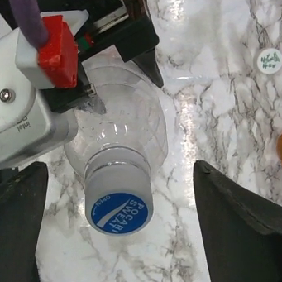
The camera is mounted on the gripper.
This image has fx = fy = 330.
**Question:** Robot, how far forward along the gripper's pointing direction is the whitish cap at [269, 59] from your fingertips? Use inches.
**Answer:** 8.1

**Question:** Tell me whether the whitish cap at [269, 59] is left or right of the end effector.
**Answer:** right

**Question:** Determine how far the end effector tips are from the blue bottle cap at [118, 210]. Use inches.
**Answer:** 0.8

